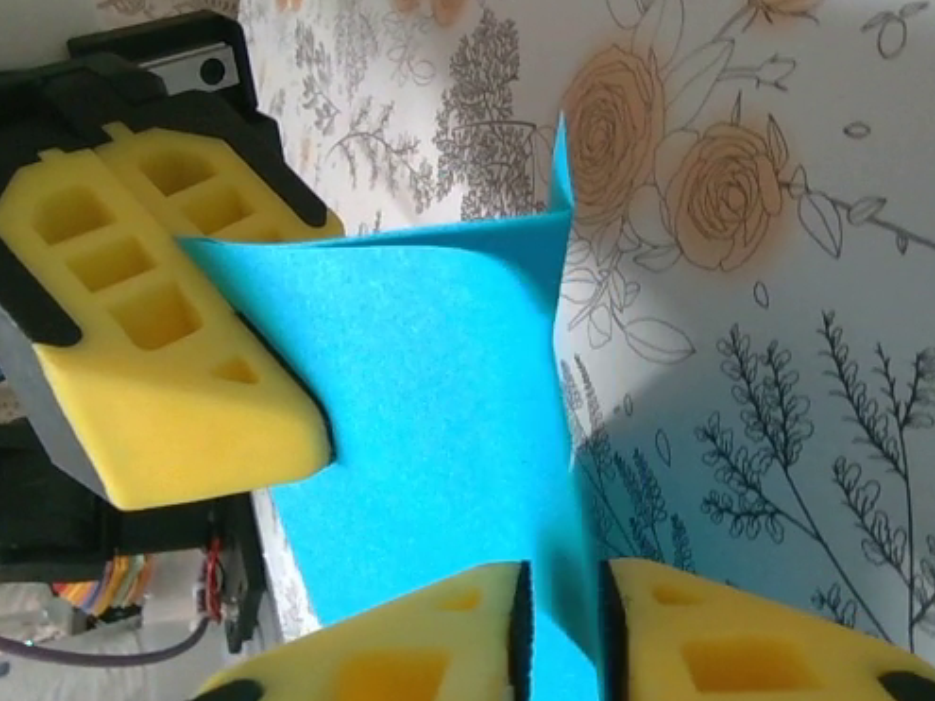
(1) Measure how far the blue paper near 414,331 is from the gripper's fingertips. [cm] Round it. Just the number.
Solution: 4
